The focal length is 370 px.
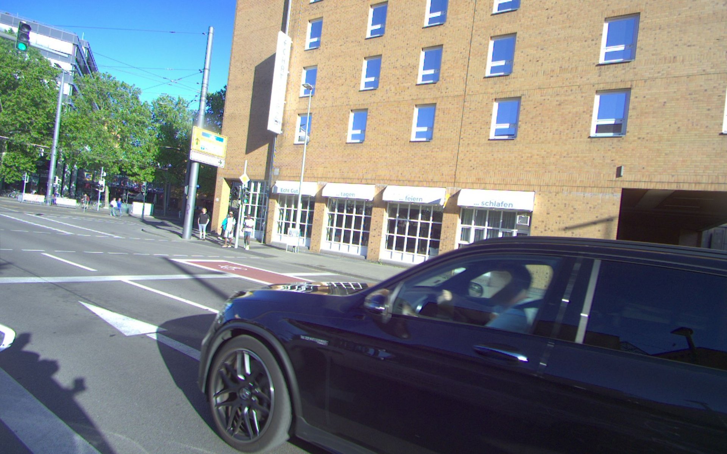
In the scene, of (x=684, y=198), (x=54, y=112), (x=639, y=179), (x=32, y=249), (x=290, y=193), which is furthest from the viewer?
(x=54, y=112)

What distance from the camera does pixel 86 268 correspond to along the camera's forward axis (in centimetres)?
846

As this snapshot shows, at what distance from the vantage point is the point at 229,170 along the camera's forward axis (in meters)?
25.7

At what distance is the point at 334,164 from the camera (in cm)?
2100

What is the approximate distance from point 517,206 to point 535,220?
94 centimetres

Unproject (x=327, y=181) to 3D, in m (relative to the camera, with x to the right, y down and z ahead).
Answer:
(-2.14, -3.05, 21.16)

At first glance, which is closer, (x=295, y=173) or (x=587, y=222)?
(x=587, y=222)

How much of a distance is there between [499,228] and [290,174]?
12.6 metres

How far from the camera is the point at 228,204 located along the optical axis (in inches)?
1042

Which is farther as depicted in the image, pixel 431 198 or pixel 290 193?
pixel 290 193

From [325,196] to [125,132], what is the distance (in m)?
50.2

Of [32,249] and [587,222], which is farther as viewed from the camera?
[587,222]

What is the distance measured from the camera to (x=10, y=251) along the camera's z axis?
9458 millimetres

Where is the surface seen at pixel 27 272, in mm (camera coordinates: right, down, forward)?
(-6530, 653, 7236)

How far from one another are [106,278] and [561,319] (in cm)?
827

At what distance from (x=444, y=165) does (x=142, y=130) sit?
5803cm

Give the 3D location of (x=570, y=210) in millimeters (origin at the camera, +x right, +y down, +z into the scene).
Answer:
(8181, -1029, 14865)

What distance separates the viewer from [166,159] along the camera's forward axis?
4784cm

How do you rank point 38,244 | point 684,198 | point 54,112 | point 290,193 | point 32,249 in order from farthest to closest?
point 54,112, point 290,193, point 684,198, point 38,244, point 32,249

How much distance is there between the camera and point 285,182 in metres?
22.8

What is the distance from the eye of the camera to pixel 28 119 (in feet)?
164

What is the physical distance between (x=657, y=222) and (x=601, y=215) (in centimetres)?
1353

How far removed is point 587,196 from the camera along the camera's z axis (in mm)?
14567
